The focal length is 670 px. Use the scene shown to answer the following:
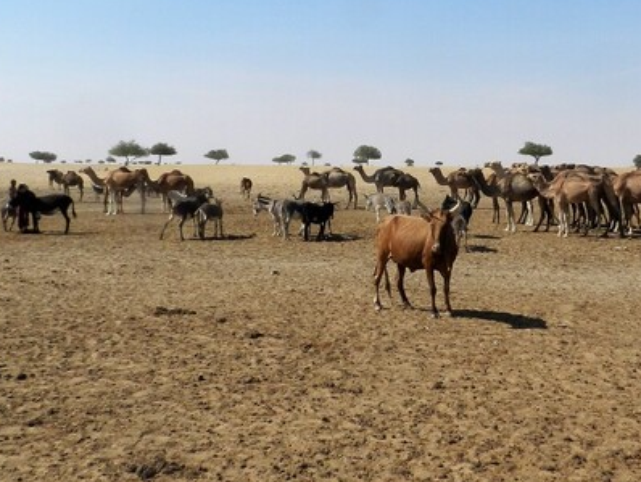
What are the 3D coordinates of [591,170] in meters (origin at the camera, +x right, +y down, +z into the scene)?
(13.81, -3.58, 32.74)

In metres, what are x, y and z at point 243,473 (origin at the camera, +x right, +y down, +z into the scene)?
(-0.67, 2.12, 6.56)

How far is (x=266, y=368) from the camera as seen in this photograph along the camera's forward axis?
31.7 ft

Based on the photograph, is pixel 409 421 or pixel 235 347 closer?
pixel 409 421

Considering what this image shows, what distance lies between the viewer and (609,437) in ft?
23.0

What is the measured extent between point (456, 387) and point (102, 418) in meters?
4.18

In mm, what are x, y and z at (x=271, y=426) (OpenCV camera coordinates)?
(-491, 1987, 7626)

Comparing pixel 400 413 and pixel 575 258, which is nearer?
pixel 400 413

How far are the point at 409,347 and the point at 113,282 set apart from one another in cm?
849

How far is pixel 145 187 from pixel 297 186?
2265 centimetres

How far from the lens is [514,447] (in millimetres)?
6865

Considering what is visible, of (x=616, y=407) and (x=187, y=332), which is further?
(x=187, y=332)

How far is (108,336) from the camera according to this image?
37.5 ft

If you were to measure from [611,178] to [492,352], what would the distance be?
63.8ft

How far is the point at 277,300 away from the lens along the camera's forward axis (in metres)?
14.3

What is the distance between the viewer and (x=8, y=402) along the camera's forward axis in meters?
8.44

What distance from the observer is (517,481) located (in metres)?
6.15

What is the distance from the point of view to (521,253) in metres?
21.2

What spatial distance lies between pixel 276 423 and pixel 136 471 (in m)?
1.62

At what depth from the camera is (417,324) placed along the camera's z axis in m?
11.9

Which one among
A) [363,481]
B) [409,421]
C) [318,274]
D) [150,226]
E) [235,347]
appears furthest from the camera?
[150,226]

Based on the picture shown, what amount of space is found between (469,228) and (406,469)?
24.8m

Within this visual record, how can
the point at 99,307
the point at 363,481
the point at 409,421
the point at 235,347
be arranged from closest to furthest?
1. the point at 363,481
2. the point at 409,421
3. the point at 235,347
4. the point at 99,307
